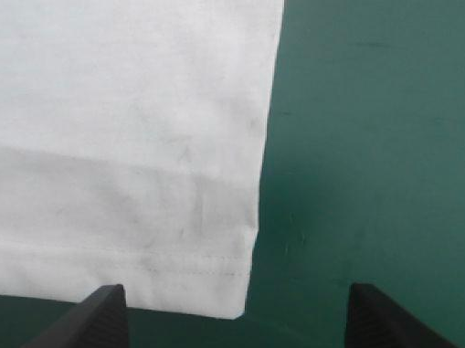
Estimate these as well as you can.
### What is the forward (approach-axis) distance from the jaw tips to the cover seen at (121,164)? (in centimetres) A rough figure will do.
5 cm

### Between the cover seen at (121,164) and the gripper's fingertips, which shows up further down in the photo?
the gripper's fingertips

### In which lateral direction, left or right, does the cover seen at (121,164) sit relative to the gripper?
left

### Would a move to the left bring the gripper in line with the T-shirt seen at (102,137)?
yes

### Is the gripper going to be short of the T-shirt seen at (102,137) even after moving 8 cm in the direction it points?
no

